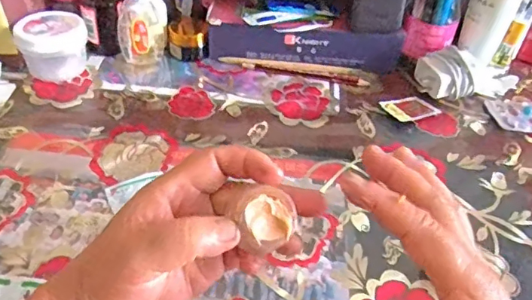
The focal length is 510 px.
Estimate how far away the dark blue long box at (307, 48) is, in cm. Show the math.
Edges: (208, 45), (401, 51)
Physical span ≈ 21.8 cm
Span in the image = sqrt((401 - 208)^2 + (51 - 45)^2) = 193 px
Distance = focal length * physical span / span in the image = 510 * 21.8 / 193 = 57.6 cm
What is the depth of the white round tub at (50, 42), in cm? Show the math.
Edges: (13, 39), (87, 39)
Physical span ≈ 7.8 cm
Span in the image = 87 - 13 = 74 px
Distance = focal length * physical span / span in the image = 510 * 7.8 / 74 = 53.8 cm
